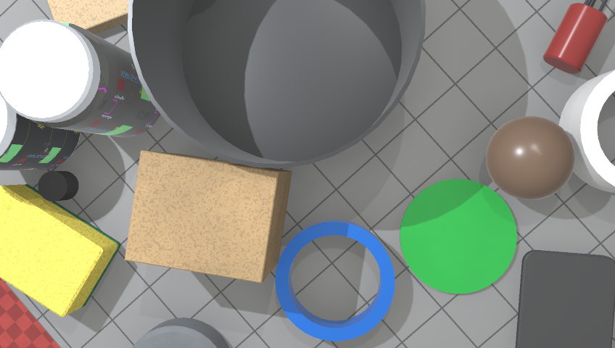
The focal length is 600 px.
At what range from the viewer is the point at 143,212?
424mm

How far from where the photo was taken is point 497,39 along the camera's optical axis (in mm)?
503

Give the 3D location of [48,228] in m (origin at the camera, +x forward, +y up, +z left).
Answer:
(0.489, -0.044, 0.210)

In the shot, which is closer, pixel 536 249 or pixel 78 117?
pixel 78 117

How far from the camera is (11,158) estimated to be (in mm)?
440

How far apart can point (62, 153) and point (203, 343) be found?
0.198 m

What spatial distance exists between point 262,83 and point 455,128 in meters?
0.167

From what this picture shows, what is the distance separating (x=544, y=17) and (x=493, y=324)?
0.853 ft

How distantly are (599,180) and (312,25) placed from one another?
261 millimetres

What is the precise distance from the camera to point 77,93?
1.242 ft

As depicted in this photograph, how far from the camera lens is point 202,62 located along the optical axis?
0.517 metres

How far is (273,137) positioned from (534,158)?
0.684ft

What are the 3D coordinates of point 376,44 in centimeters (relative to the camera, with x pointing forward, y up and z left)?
(50.6, 10.9, -5.8)

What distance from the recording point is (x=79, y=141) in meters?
0.529

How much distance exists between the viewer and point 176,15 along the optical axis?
1.616ft

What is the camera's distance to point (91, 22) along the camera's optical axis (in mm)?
506

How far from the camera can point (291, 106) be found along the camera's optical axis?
1.679 feet

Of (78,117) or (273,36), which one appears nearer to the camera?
(78,117)

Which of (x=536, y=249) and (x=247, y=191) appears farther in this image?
(x=536, y=249)

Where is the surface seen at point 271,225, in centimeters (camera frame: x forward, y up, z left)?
(42.4, -3.7, 2.5)

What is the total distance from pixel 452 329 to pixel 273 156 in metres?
0.210
